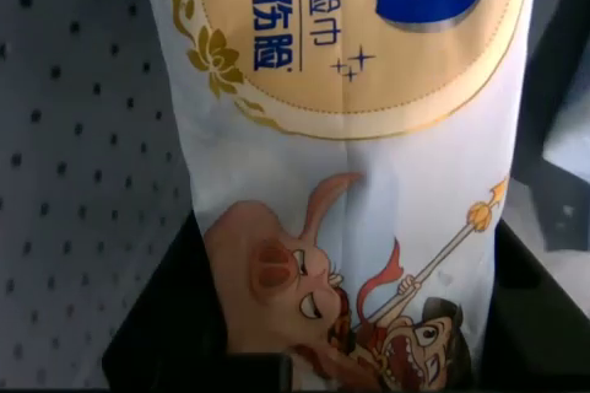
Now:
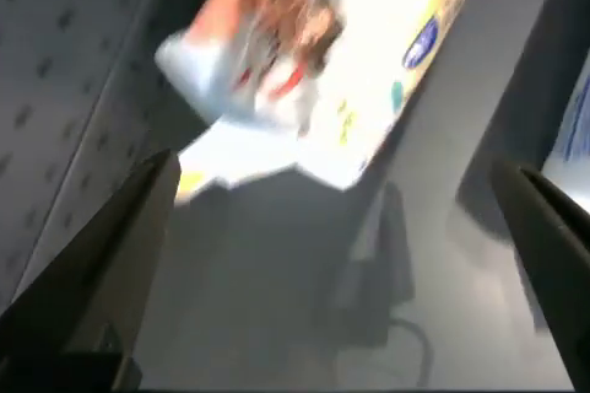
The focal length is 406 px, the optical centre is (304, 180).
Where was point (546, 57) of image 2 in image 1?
[565, 45]
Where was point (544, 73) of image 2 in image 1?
[562, 57]
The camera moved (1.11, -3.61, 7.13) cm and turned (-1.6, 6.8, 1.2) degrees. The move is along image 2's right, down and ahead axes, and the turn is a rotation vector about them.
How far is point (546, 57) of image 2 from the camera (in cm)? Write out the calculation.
In image 1: (565, 45)
Lens distortion: small
Without the rotation = (565, 45) rotated by (1.6, -6.8, -1.2) degrees = (501, 37)
Parallax in x = 501 - 546 = -45 px
Pixels from centre = 501 - 304 = 197 px
Depth = (focal length * move right - pixels from centre * move ahead) / parallax = (406 * 1.11 - 197 * 7.13) / (-45) = (450.66 - 1404.61) / (-45) = -953.95 / (-45) = 21.2 cm
